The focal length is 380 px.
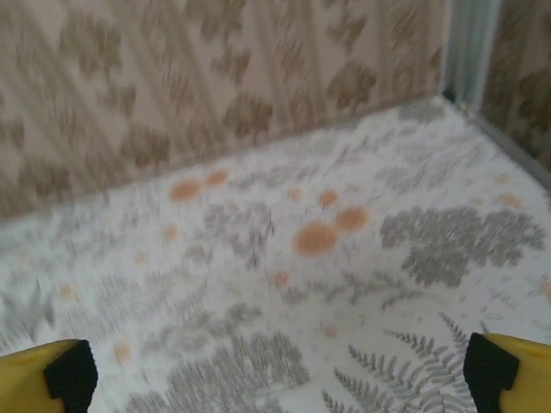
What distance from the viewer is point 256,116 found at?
1.647 ft

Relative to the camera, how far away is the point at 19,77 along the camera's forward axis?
415 mm

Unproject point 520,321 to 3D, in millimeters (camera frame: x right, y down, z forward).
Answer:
(174, 82, 266)

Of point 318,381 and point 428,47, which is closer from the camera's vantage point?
point 318,381

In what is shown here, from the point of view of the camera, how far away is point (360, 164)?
0.422m

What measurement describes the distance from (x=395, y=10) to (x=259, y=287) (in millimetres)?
358

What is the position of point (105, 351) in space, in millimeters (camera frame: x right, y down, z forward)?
(-145, 123, 319)

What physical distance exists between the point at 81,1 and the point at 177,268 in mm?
286

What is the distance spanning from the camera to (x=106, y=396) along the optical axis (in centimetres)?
29.0

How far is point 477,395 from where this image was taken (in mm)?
89

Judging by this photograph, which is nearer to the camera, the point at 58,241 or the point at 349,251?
the point at 349,251

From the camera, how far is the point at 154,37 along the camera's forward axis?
16.38 inches

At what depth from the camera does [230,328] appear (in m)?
0.310

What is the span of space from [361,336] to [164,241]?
0.223m

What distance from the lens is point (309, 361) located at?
0.911 ft

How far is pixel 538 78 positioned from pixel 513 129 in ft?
0.243

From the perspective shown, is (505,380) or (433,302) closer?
(505,380)
